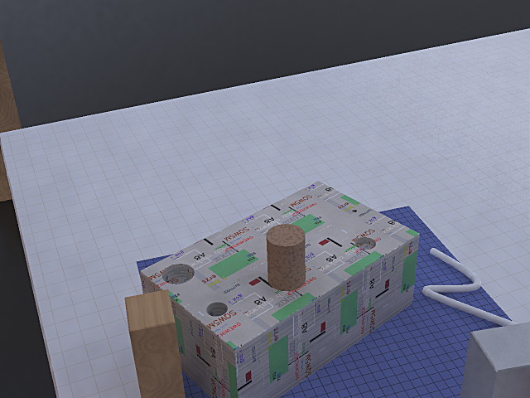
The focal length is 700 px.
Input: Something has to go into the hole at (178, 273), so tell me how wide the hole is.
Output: 0.03m
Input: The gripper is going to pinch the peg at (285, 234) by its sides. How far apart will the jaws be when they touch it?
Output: 0.03m
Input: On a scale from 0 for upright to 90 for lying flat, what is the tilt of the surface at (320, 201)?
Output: 90 deg
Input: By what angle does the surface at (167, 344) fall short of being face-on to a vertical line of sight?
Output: 90 deg
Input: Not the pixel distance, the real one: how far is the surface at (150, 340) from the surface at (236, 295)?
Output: 0.08m
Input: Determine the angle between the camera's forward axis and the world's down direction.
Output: 58 deg
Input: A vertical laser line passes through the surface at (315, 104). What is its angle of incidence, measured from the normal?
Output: 0 deg
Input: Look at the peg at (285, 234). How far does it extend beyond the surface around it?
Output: 0.04m
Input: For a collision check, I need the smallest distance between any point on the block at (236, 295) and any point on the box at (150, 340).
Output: 0.01m
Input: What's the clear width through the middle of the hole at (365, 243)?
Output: 0.02m
